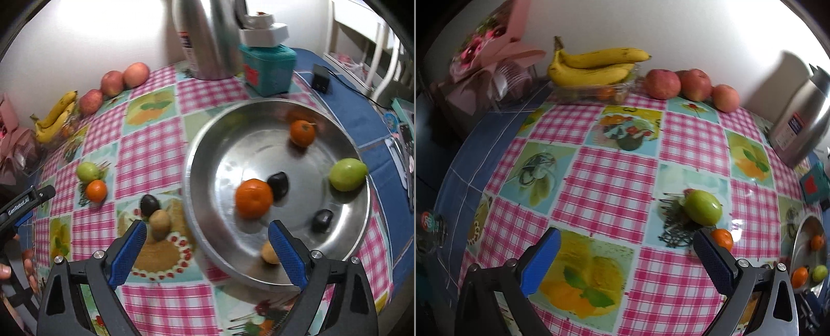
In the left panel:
What's the range from the camera to the bowl at (x=205, y=233)? A rough figure will do.

14 centimeters

Give me the range from the camera to the kiwi at (x=160, y=223). A rough figure will do.

16 centimeters

camera to the mandarin at (x=96, y=191) distance pls
A rough figure will do.

20 centimeters

Taking pixel (x=166, y=262) as the closer one, how much farther is pixel (x=85, y=198)? A rough figure will do.

6 centimeters

Find which of pixel (x=292, y=240) and pixel (x=270, y=213) lies farther from the camera.

Pixel (x=270, y=213)

Determine whether the dark fruit at (x=149, y=206) is positioned at a distance of less than 10 centimeters from the camera.

Nope

Of pixel (x=95, y=129) and pixel (x=276, y=49), which is a longer way from the camera?

Pixel (x=95, y=129)

